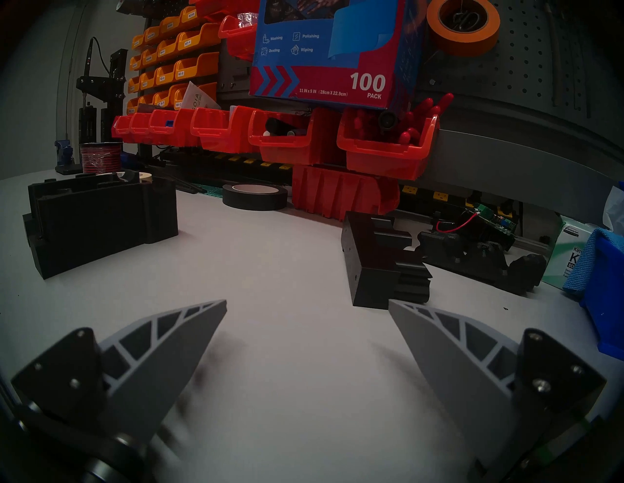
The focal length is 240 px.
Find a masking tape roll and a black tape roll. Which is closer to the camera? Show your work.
Masking tape roll: at (466, 32), depth ≈ 25.8 cm
Black tape roll: at (243, 197), depth ≈ 35.9 cm
Depths: 25.8 < 35.9
Closer: masking tape roll
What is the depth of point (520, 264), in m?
0.198
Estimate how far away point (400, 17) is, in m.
0.190
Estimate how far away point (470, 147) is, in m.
0.324
